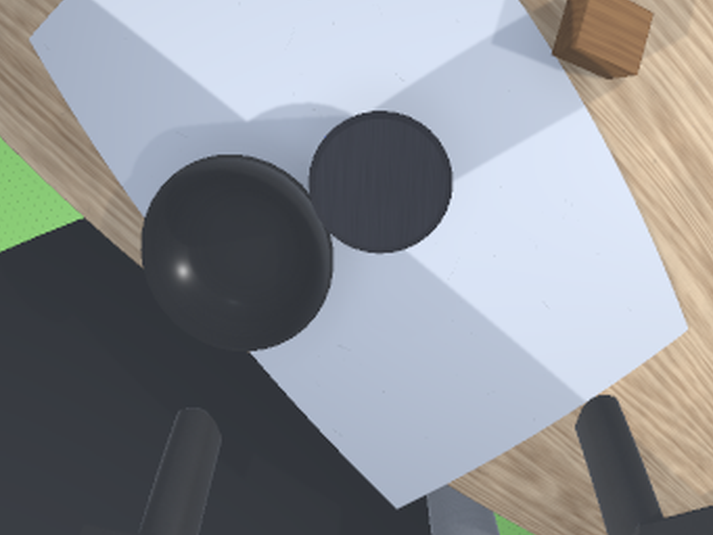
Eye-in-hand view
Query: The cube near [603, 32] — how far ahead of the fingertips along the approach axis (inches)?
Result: Still 9.3 in.
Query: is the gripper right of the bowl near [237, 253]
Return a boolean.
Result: True
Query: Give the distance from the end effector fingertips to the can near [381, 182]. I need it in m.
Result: Looks like 0.148 m.
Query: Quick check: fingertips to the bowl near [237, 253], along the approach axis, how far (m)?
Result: 0.228 m in the pointing direction.
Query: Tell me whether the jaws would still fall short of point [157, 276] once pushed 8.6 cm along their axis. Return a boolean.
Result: True
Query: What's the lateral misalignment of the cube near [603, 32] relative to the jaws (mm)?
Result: Roughly 141 mm right.
